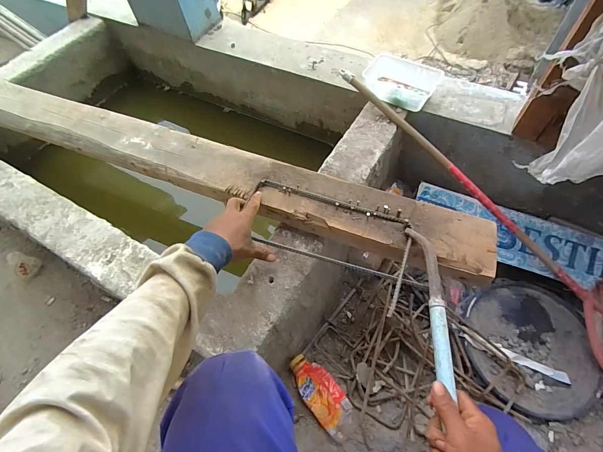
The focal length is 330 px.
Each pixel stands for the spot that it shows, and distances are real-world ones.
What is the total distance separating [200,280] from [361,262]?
52.1cm

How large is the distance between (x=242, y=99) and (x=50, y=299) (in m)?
0.830

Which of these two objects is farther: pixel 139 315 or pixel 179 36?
pixel 179 36

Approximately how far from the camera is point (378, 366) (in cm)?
75.9

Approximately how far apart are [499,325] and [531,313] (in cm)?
8.8

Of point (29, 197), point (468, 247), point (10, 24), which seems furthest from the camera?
point (10, 24)

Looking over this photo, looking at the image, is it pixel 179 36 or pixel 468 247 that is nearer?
pixel 468 247

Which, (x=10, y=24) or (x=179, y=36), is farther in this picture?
(x=10, y=24)

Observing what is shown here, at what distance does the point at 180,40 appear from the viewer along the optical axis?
3.397 ft

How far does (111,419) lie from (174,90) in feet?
4.025

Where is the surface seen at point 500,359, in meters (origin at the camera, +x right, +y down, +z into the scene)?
(0.439, 0.293, 0.722)

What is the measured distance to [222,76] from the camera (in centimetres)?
107.1

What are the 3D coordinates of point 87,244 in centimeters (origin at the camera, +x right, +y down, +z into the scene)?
(-42.8, 3.8, 65.9)

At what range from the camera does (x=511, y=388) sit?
0.693m

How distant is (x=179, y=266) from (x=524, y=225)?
81.2 cm

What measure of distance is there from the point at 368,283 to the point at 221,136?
79.3 centimetres

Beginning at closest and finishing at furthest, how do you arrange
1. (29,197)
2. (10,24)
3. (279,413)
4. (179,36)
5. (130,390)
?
(130,390)
(279,413)
(29,197)
(179,36)
(10,24)

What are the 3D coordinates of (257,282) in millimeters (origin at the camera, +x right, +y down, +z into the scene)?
(-79, 101, 587)

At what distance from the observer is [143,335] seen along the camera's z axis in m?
0.323

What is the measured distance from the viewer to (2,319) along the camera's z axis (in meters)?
0.902

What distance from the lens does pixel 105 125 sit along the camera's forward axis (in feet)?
2.483

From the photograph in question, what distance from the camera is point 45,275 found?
3.169 ft

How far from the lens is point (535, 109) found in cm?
64.4
